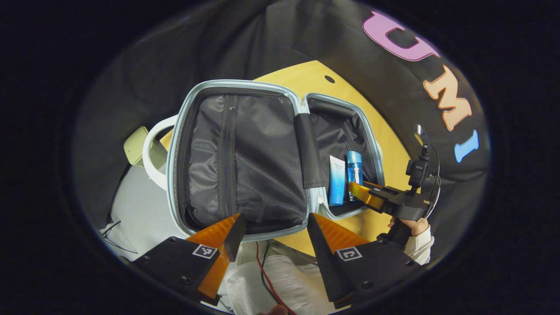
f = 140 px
front-most of the spot at <256, 162>, the spot at <266, 96>: the spot at <256, 162>
depth reading for the spot at <191, 226>: 152 millimeters
real distance the spot at <266, 96> to the spot at <191, 226>: 306 millimeters
the spot at <267, 58> range from camera: 613 millimeters
distant one of the spot at <328, 145>, the spot at <228, 189>: the spot at <328, 145>
the spot at <249, 185> distance to camera: 214 millimeters
